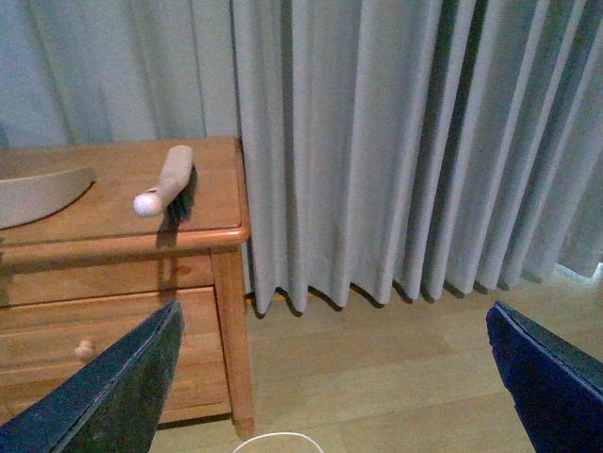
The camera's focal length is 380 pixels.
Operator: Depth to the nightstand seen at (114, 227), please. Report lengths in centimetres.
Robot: Seen from the camera, the nightstand seen at (114, 227) lies at a depth of 46.5 cm.
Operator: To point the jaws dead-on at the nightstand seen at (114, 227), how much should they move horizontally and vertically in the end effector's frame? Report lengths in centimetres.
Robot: To line the gripper up with the nightstand seen at (114, 227) in its own frame, it should move 24.2 cm to the left and 16.0 cm down.
